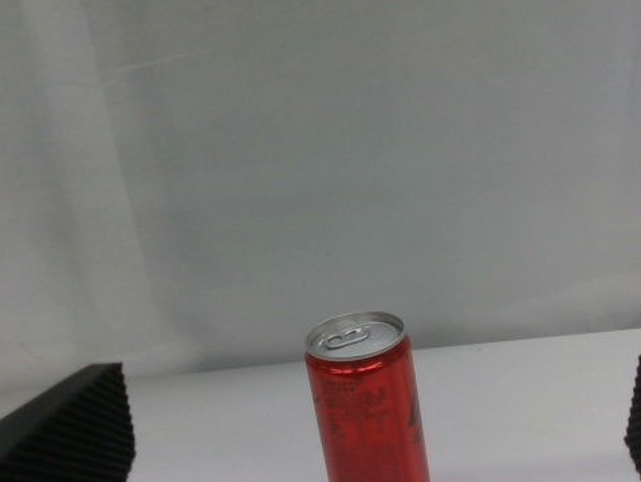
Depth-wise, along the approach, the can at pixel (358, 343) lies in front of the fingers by 16.9 cm.
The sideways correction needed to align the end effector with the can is 0.7 cm left.
